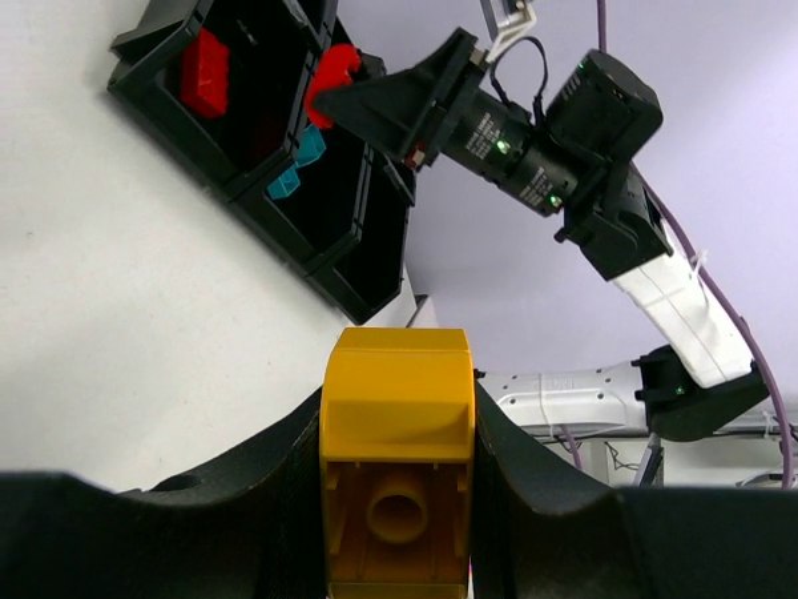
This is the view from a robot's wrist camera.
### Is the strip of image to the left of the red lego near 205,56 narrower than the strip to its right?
yes

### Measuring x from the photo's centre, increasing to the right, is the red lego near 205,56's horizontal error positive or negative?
negative

